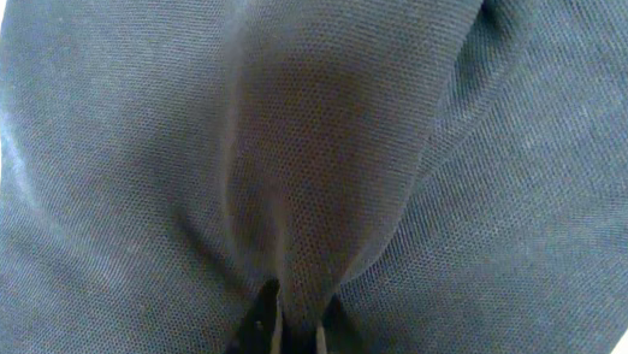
Distance of pixel (130, 130) from the lens? Tell me briefly.
Answer: Estimated at 11.1 cm.
From the camera, how far is pixel (265, 13)? Tell me briefly.
Answer: It's 9.6 cm away.
Tell me whether pixel (317, 92) is closer to the camera than pixel (94, 133).
Answer: yep
Find the depth of pixel (540, 329). Tell me briefly.
Answer: Estimated at 10.1 cm.
How far is pixel (265, 13) from pixel (302, 329)? Tell me briefly.
Answer: Around 7.6 cm.
Depth estimate for pixel (302, 329), please. Tell me briefly.
Answer: I'd estimate 9.0 cm.
Pixel (317, 92) and pixel (220, 153): distance? Tell me briefly.
Answer: ~3.4 cm
